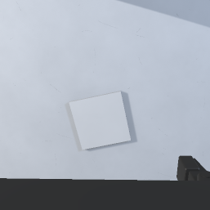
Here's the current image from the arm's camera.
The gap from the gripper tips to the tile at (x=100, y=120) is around 11 inches.
